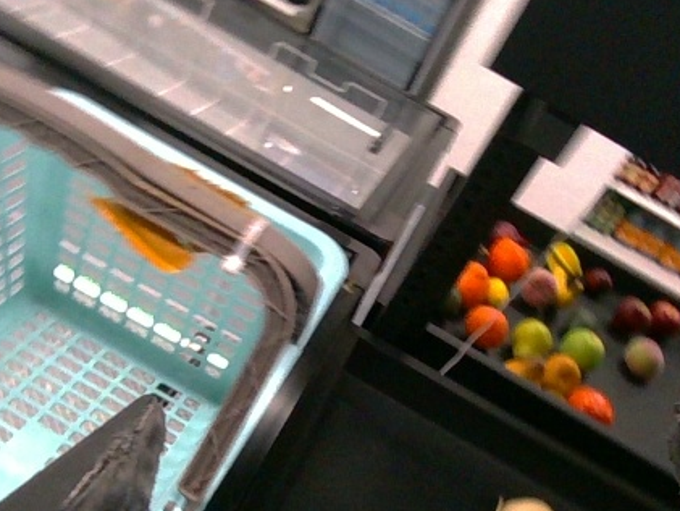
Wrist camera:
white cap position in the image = not in the image
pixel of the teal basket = <39, 327>
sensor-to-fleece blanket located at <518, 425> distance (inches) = fleece blanket not found
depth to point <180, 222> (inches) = 10.7
